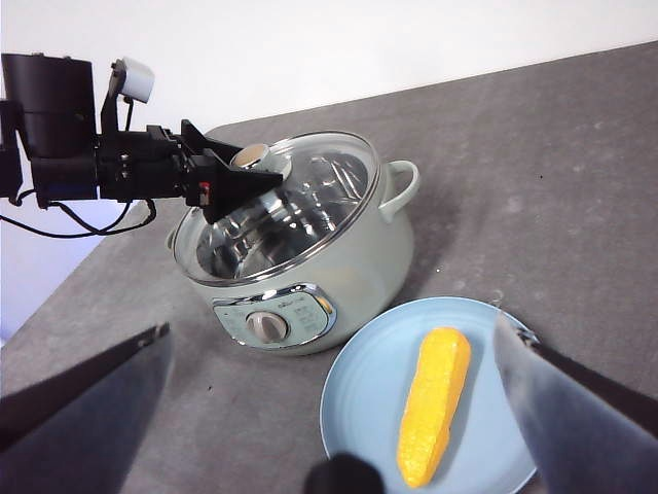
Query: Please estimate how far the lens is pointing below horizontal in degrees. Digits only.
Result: 37
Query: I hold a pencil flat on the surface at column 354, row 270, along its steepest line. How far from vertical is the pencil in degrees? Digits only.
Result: 3
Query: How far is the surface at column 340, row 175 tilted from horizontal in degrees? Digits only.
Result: 71
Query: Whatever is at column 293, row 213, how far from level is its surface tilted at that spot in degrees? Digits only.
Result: 76
